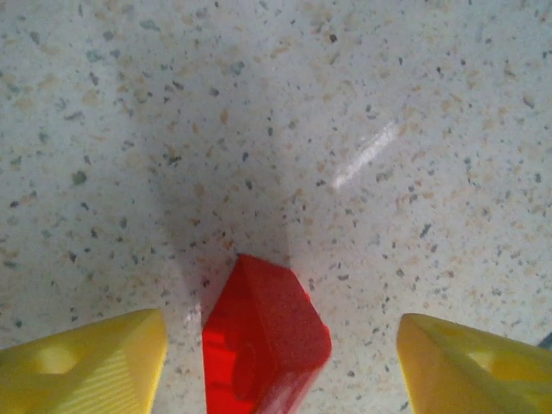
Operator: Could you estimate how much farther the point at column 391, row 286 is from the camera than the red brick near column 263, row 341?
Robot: about 2.0 inches
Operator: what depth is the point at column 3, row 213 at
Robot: about 3.4 inches
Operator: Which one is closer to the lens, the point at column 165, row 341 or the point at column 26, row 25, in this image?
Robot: the point at column 26, row 25
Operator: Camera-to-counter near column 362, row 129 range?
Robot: about 4.0 inches
